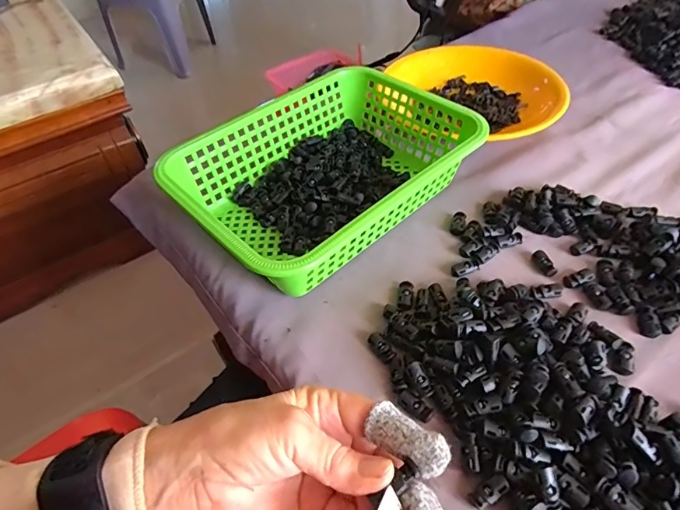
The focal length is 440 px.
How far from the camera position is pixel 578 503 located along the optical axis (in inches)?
11.01

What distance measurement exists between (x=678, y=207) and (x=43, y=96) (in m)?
0.973

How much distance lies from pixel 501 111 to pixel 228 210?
38.3 cm

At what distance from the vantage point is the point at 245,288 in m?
0.420

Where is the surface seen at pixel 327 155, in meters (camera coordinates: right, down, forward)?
(-0.015, -0.116, 0.519)

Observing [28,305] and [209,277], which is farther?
[28,305]

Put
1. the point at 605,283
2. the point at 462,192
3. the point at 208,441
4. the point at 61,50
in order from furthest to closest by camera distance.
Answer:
1. the point at 61,50
2. the point at 462,192
3. the point at 605,283
4. the point at 208,441

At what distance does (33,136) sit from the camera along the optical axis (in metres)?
0.824

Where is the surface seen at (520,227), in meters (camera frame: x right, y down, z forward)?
(0.186, -0.028, 0.456)

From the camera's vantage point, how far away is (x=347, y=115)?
0.580m

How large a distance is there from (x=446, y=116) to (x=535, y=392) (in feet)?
1.018

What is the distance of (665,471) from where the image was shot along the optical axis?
29.0 cm

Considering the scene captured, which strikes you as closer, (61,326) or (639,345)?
(639,345)

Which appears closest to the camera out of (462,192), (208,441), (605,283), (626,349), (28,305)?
(208,441)

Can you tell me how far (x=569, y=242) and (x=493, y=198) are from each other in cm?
9.4

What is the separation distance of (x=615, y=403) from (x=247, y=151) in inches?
16.44

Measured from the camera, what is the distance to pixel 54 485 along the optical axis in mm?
222

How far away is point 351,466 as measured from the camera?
213mm

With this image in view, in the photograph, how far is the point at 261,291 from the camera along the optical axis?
41.6 cm

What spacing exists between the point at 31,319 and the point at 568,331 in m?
1.156

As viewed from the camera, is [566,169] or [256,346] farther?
[566,169]

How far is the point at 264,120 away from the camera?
50.0cm

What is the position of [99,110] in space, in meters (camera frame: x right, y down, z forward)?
(-0.468, -0.281, 0.861)
